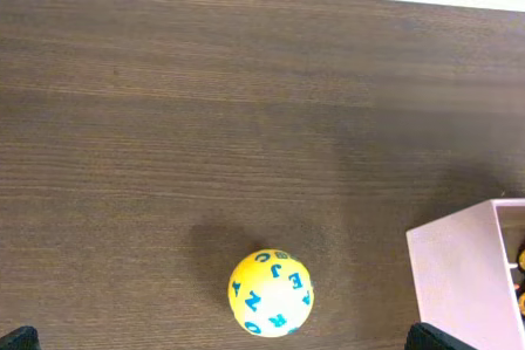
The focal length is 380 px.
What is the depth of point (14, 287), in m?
0.309
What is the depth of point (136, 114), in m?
0.368
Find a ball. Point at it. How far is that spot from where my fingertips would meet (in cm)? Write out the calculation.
Where the fingertips would meet: pixel (224, 346), depth ~ 9.5 cm
Ball: pixel (271, 293), depth ~ 27.1 cm
Ahead = object depth - fingertip depth = 27.1 - 9.5 = 17.6 cm
Right of the fingertips ~ 3.1 cm
Down from the fingertips ~ 2.4 cm
Distance = sqrt(ahead**2 + right**2 + down**2) = sqrt(17.6**2 + 3.1**2 + 2.4**2) = 18.0 cm
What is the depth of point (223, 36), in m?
0.406
